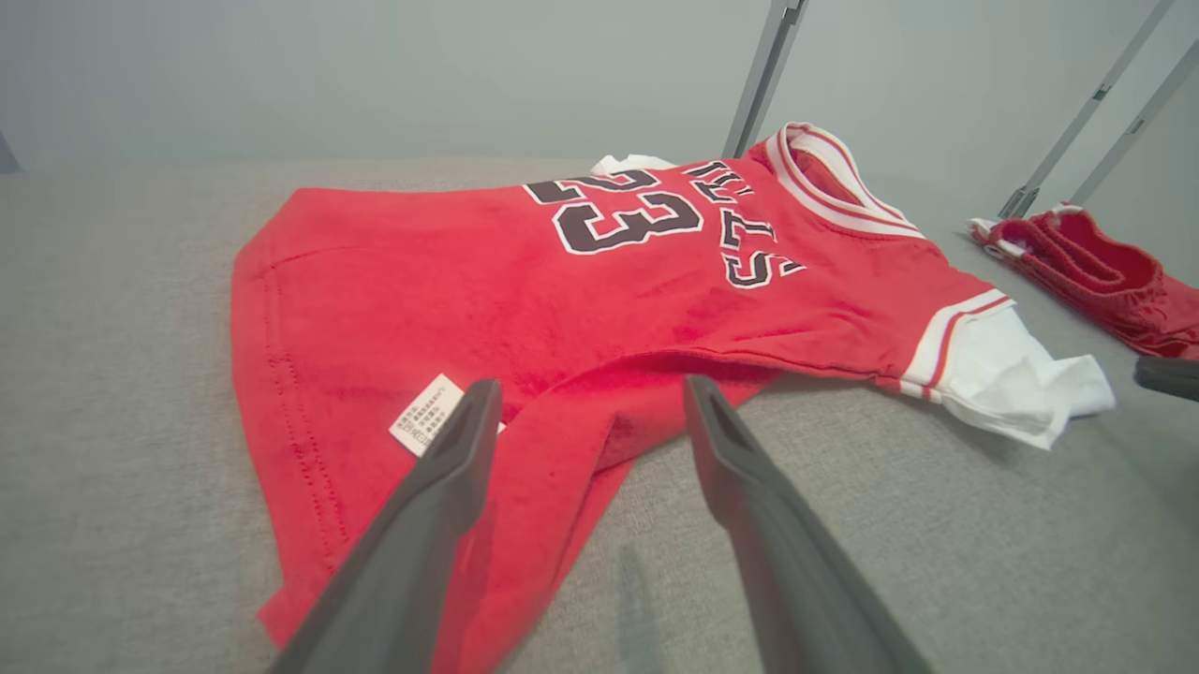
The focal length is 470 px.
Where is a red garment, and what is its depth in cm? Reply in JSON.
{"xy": [731, 270], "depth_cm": 25.0}
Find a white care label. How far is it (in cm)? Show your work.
Position in the image: (418, 424)
Endpoints: (403, 444), (453, 383)
Span in pixels = √((453 - 403)² + (444 - 383)²) = 79 px
True span ≈ 2.5 cm
Distance from the camera = focal length × true span / span in pixels = 470 × 2.5 / 79 = 14.9 cm
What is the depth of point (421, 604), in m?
0.063
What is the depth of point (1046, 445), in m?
0.191
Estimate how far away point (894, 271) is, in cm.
30.3
